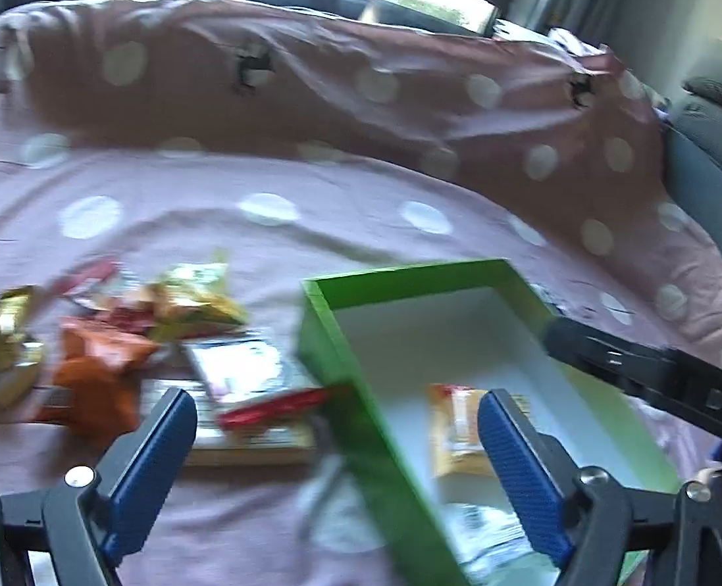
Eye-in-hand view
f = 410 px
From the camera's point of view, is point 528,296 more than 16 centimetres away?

Yes.

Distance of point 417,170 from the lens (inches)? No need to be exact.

Close to 25 inches.

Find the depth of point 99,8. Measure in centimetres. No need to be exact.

That's 41 centimetres.

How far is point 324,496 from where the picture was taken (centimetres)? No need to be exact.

Point 324,496 sits about 23 centimetres away.

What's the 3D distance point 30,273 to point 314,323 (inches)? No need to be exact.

Roughly 11 inches.

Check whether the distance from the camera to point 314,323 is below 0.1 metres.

No.

